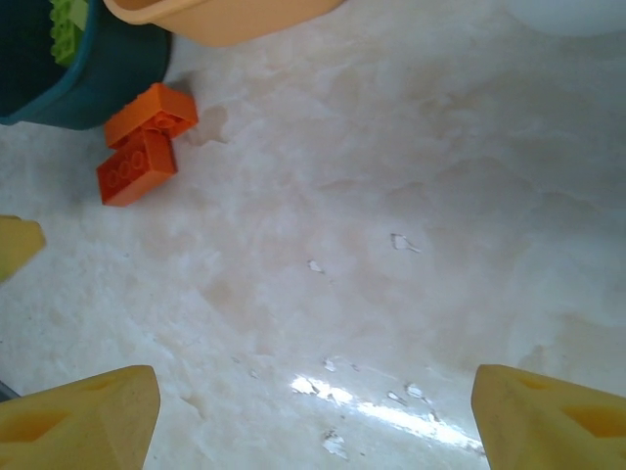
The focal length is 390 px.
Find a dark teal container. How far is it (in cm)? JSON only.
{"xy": [122, 58], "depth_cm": 25.4}
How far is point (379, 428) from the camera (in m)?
0.195
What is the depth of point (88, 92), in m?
0.260
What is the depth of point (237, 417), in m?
0.245
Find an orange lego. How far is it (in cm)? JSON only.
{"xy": [163, 110], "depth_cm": 24.8}
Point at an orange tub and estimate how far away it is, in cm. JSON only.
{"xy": [216, 23], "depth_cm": 21.7}
